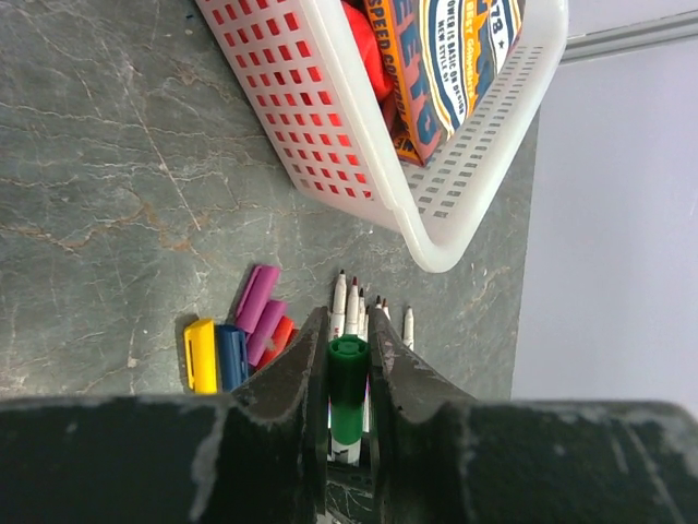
1. Between the green cap at (348, 377) and the white basket at (436, 218), which is further from where the shot was taken?
the white basket
2. depth check: point (243, 259) vs point (514, 206), which is farther
point (514, 206)
3. I want the one farther from the camera, point (204, 342) or point (14, 333).
point (204, 342)
4. Quick one: depth of point (229, 311)?
about 24.0 centimetres
5. how far point (204, 342) from the white basket at (436, 218)
about 14.1 centimetres
6. Please give distance of point (243, 259) from the green cap at (348, 377).
about 14.6 centimetres
7. Judging from the image, how far is point (506, 349) from point (229, 311)?
about 53.7 centimetres
